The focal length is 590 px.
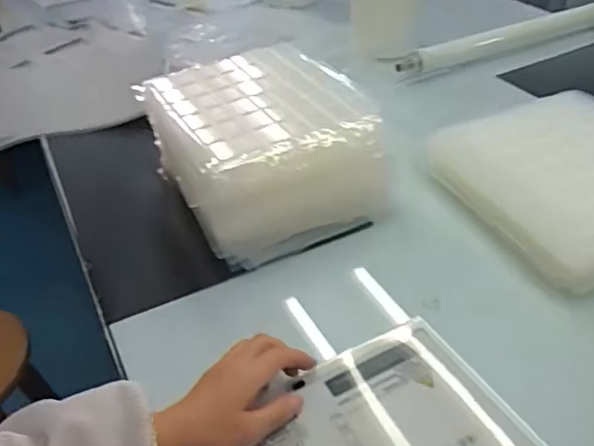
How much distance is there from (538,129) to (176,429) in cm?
58.7

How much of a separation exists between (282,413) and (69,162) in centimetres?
65.3

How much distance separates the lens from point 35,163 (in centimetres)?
111.9

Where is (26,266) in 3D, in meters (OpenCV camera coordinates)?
(-0.542, 0.088, 1.189)

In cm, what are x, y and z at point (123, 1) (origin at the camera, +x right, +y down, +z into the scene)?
(-52.0, -66.2, 177.2)

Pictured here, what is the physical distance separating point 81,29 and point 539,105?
1.191 metres

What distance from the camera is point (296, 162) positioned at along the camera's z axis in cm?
69.2

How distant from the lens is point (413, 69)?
1.117 m

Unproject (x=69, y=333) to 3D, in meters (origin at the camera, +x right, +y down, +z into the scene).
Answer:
(-0.460, 0.224, 1.200)

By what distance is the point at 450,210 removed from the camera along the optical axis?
0.751m

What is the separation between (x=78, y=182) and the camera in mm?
951

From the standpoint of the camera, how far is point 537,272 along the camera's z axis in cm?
66.1

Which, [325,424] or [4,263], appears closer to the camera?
[325,424]

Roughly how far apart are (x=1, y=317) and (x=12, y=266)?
116 mm

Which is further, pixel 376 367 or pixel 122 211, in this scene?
pixel 122 211

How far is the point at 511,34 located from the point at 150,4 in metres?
1.043

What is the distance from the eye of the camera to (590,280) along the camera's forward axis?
629 mm

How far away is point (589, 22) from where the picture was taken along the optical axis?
125.0cm

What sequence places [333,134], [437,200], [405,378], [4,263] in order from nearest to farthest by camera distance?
1. [405,378]
2. [333,134]
3. [437,200]
4. [4,263]

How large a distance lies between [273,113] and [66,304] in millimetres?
646

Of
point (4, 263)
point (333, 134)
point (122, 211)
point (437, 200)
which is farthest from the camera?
point (4, 263)

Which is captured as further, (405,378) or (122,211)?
(122,211)

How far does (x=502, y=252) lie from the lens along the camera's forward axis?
2.283 ft
